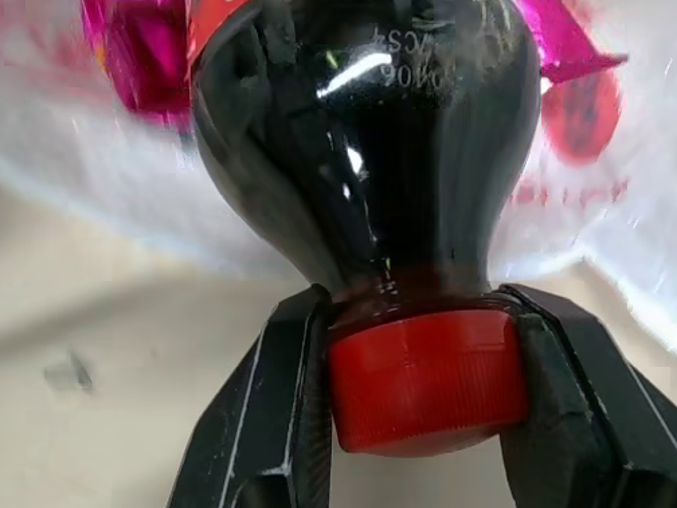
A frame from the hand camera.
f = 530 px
(1) Find out if the dark cola bottle @ column 363, row 124 is farther than 3.3 cm from the camera
Answer yes or no.
Solution: yes
(2) Taking depth into account, what's the distance between the dark cola bottle @ column 363, row 124 and the point at column 263, row 331? Use cm.
Solution: 3.3 cm
(3) Let me know the depth of the point at column 292, row 128. Use cm.
Solution: 7.9 cm
(4) What is the depth value of the point at column 462, row 65? Use cm.
Solution: 7.9 cm
